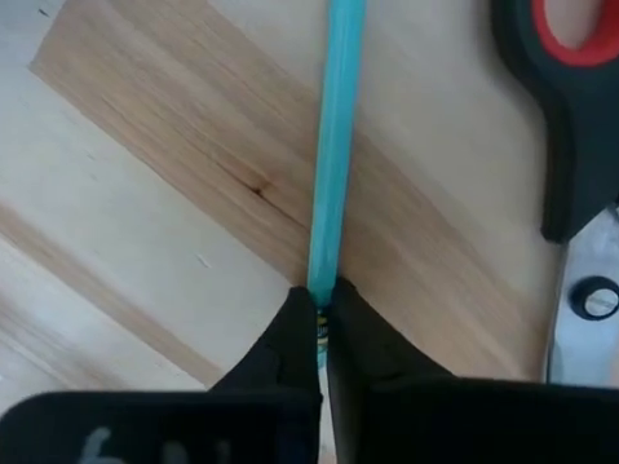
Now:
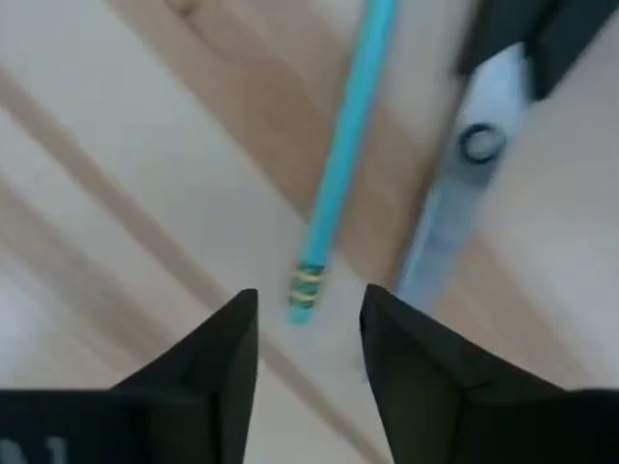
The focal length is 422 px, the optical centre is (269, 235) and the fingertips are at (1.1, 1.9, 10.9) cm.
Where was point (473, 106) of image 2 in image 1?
[575, 264]
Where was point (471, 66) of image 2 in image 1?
[564, 236]
